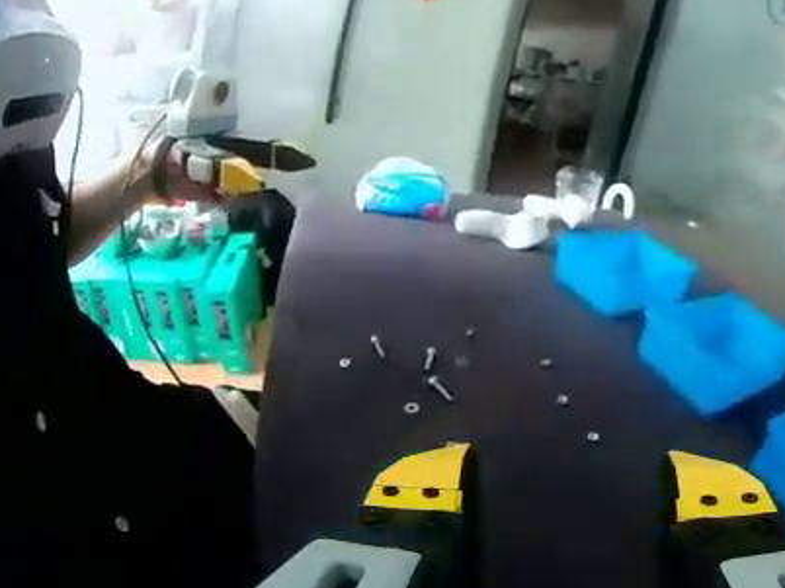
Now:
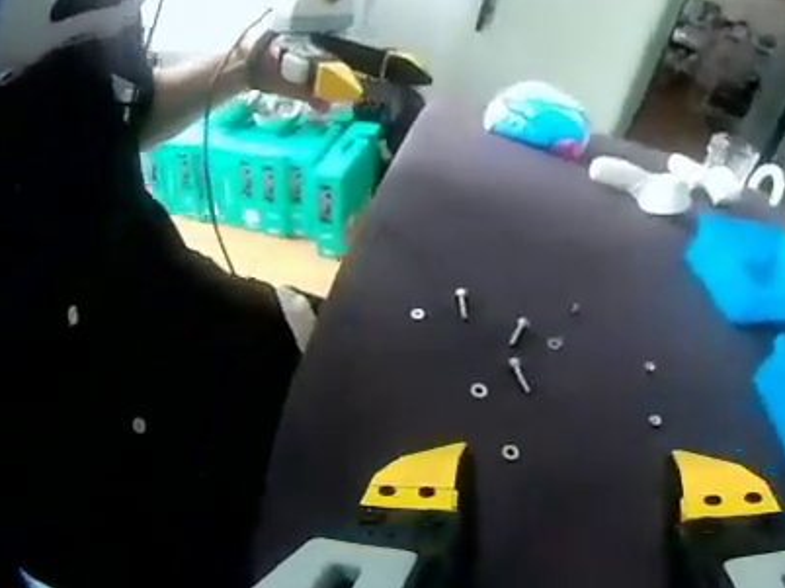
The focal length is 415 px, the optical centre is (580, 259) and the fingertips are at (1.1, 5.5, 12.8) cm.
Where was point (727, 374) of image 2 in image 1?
[616, 354]
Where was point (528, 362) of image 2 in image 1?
[444, 379]
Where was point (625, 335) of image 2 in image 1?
[520, 343]
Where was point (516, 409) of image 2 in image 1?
[445, 414]
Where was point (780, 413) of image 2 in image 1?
[671, 370]
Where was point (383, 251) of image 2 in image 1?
[304, 320]
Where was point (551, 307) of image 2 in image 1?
[452, 336]
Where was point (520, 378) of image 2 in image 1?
[441, 391]
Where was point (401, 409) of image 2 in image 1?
[353, 436]
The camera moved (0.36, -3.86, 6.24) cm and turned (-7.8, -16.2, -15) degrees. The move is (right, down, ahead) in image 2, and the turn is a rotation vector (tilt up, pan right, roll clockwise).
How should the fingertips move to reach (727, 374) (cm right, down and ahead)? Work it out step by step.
Same point in image 1: (616, 354)
Lens distortion: too large to triangulate
Estimated depth: about 33.8 cm
Right of the camera: about 12.8 cm
Down from the camera: about 10.0 cm
From the fingertips = (right, down, depth) - fingertips = (12.8, 10.0, 33.8) - (1.1, 5.5, 12.8) = (11.7, 4.5, 21.0) cm
Would closing now pinch that exact spot? no
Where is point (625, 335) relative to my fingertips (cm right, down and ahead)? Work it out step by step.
Same point in image 1: (520, 343)
Lens distortion: small
Without the rotation = (520, 343) rotated by (7.8, 16.2, 15) degrees = (625, 283)
Disparity in y = 283 - 335 = -52 px
Pixels from centre = 283 - 259 = 24 px
Depth = (focal length * move down - pixels from centre * move ahead) / disparity = (415 * (-3.86) - 24 * 6.24) / (-52) = (-1601.9 - 149.76) / (-52) = -1751.66 / (-52) = 33.7 cm
Right of the camera = (x - centre x) * depth / focal length = (625 - 580) * 33.7 / 415 = 3.7 cm
Down from the camera = (y - centre y) * depth / focal length = (335 - 259) * 33.7 / 415 = 6.2 cm
From the fingertips = (right, down, depth) - fingertips = (3.7, 6.2, 33.7) - (1.1, 5.5, 12.8) = (2.6, 0.7, 20.9) cm
Would closing now pinch that exact spot? no
